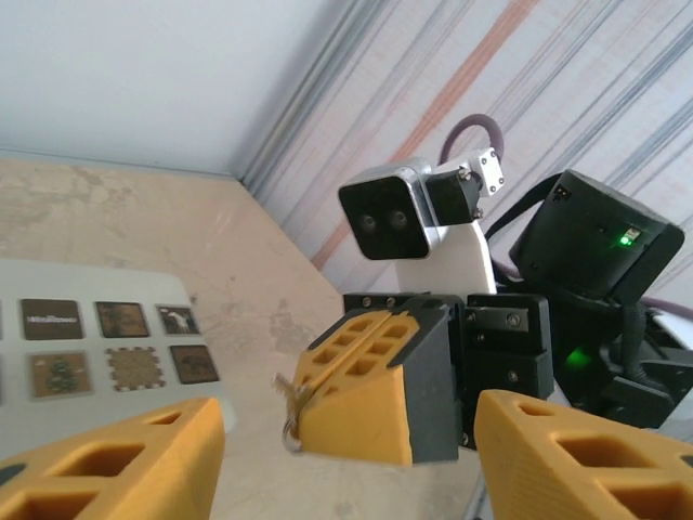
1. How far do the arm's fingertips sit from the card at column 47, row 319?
30.9 cm
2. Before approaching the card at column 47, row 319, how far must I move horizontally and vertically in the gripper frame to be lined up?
left 22.2 cm, then down 10.6 cm
